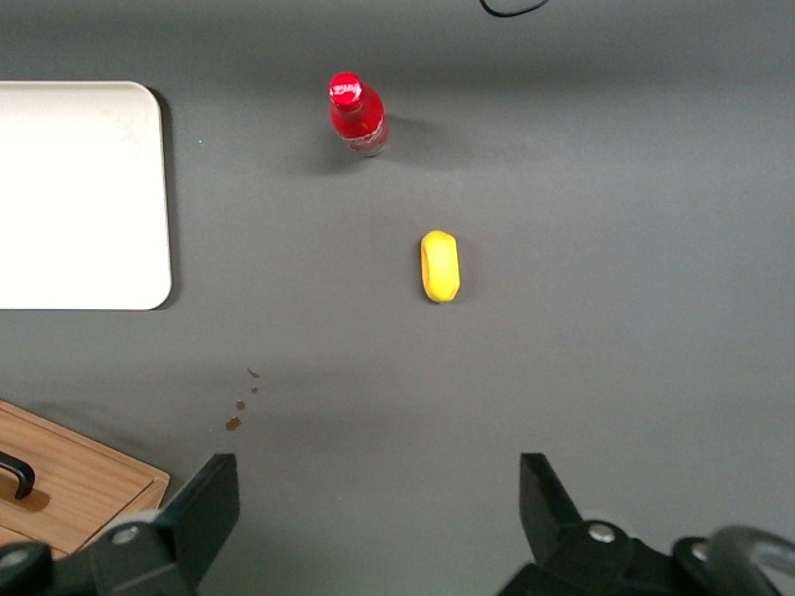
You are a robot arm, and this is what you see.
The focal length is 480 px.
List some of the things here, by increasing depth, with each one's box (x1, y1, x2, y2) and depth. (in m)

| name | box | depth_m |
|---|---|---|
| red bottle | [329, 72, 389, 156] | 0.410 |
| yellow plastic object | [421, 230, 460, 303] | 0.534 |
| wooden box | [0, 401, 169, 558] | 0.536 |
| white tray | [0, 82, 171, 310] | 0.574 |

